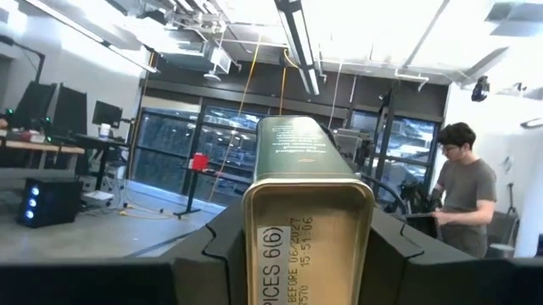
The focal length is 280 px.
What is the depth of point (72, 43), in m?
3.812
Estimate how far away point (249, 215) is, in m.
0.068
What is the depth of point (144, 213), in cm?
421.5
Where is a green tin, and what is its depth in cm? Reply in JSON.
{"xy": [299, 183], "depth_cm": 6.7}
